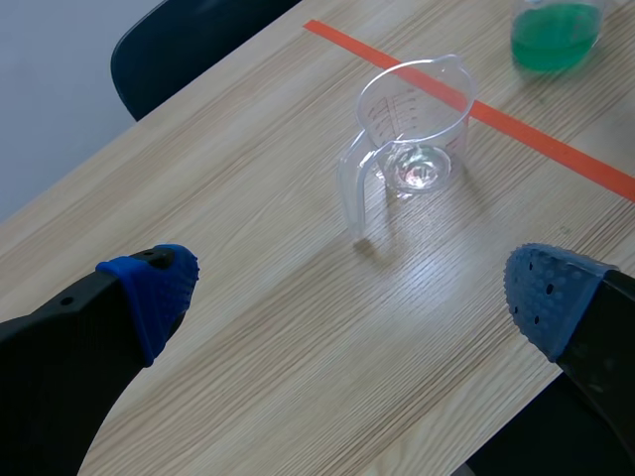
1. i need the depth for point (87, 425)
I'd estimate 3.0 inches.
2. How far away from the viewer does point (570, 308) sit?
3.2 inches, roughly.
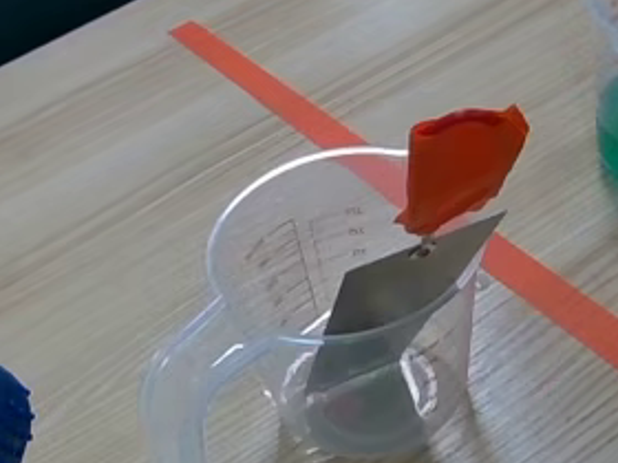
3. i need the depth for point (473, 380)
I'd estimate 13.5 inches.
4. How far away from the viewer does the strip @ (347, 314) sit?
10.0 inches, roughly.
